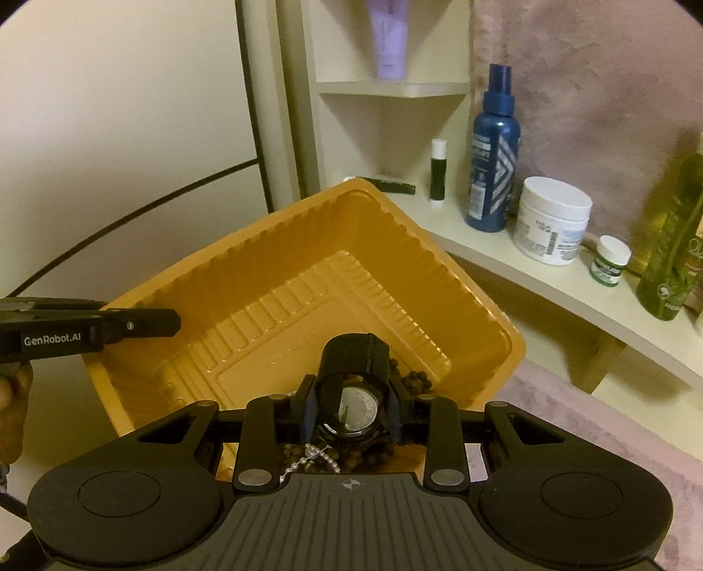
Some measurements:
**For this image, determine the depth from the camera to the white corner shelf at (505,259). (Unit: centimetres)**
I'd estimate 25 cm.

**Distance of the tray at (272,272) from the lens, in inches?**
Estimated at 10 in.

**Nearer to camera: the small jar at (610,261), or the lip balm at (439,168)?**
It's the small jar.

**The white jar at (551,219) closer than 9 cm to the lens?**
no

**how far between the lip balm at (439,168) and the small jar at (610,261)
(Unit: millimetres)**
Just about 183 mm.

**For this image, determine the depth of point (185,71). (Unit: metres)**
I'd estimate 0.34 m.

